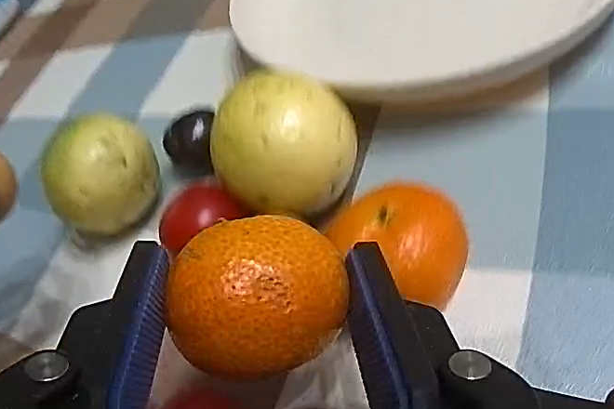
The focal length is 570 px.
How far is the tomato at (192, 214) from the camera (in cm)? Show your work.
Real size ≈ 2.8 cm
Edges: (159, 233), (230, 194)
Apparent size = √((230 - 159)² + (233 - 194)²) = 81 px
Depth = focal length · real size / apparent size = 570 · 2.8 / 81 = 19.7 cm
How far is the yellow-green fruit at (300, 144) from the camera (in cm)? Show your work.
Real size ≈ 4.7 cm
Edges: (211, 135), (355, 150)
Apparent size = √((355 - 211)² + (150 - 135)²) = 145 px
Depth = focal length · real size / apparent size = 570 · 4.7 / 145 = 18.5 cm
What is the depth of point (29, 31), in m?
0.470
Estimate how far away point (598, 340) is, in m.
0.125
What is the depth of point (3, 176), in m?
0.155
